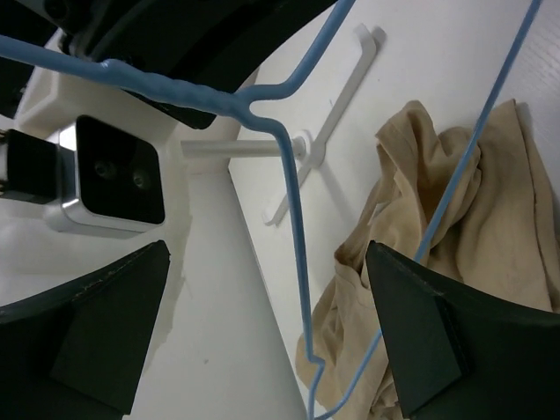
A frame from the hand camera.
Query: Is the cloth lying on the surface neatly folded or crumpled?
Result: Crumpled
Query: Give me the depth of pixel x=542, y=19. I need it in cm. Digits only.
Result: 24.8
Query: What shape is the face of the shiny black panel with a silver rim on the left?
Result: It is roughly square with rounded corners.
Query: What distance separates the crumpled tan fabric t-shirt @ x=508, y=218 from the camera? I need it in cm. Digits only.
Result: 25.7
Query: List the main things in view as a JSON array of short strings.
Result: ["light-blue hanger", "tan cloth", "black gripper fingers", "black panel with silver rim", "white stand", "pale surface"]
